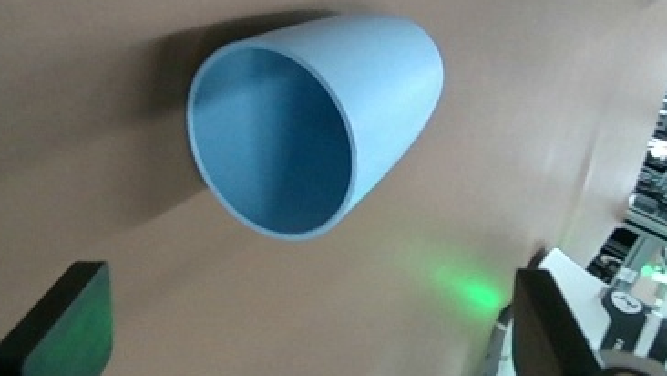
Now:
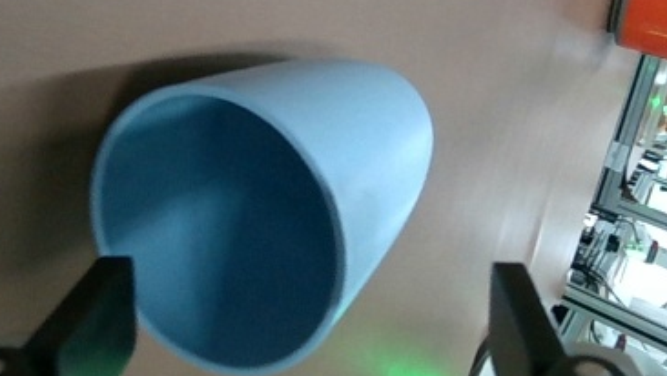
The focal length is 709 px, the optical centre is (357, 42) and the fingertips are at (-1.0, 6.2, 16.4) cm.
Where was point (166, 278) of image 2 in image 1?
[241, 171]
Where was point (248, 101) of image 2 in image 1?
[290, 52]
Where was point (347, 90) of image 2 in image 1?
[366, 39]
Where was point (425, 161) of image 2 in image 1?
[435, 92]
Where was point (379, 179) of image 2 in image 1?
[387, 106]
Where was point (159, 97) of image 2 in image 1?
[229, 50]
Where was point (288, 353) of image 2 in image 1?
[320, 224]
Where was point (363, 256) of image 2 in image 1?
[374, 163]
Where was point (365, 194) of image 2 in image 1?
[374, 116]
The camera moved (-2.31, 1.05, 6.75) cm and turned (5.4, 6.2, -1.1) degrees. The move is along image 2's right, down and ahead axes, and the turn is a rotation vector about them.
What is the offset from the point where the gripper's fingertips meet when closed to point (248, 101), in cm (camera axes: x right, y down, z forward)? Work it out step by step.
Match in image 1: (290, 52)
Lens distortion: small
With the camera's turn undone = (290, 52) rotated by (-5.4, -6.2, 1.1) degrees = (210, 118)
Shift in x = 210 - 248 = -38 px
Pixels from centre = 210 - 357 = -147 px
Depth = (focal length · move right - pixels from centre · move ahead) / shift = (709 · (-2.31) - (-147) · 6.75) / (-38) = (-1637.79 - (-992.25)) / (-38) = -645.54 / (-38) = 17.0 cm
Right of the camera = (x - centre x) · depth / focal length = (248 - 357) · 17.0 / 709 = -2.6 cm
Down from the camera = (y - centre y) · depth / focal length = (101 - 42) · 17.0 / 709 = 1.4 cm
Offset = (right, down, depth) - fingertips = (-2.6, 1.4, 17.0) - (-1.0, 6.2, 16.4) = (-1.6, -4.8, 0.6) cm
Would closing now pinch that exact spot? no
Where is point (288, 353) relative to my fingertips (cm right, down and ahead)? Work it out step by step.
Match in image 1: (320, 224)
Lens distortion: small
With the camera's turn undone = (320, 224) rotated by (-5.4, -6.2, 1.1) degrees = (236, 298)
Shift in y = 298 - 353 = -55 px
Pixels from centre = 298 - 42 = 256 px
Depth = (focal length · move down - pixels from centre · move ahead) / shift = (709 · 1.05 - 256 · 6.75) / (-55) = (744.45 - 1728) / (-55) = -983.55 / (-55) = 17.9 cm
Right of the camera = (x - centre x) · depth / focal length = (288 - 357) · 17.9 / 709 = -1.7 cm
Down from the camera = (y - centre y) · depth / focal length = (353 - 42) · 17.9 / 709 = 7.9 cm
Offset = (right, down, depth) - fingertips = (-1.7, 7.9, 17.9) - (-1.0, 6.2, 16.4) = (-0.7, 1.7, 1.5) cm
Would closing now pinch that exact spot? maybe
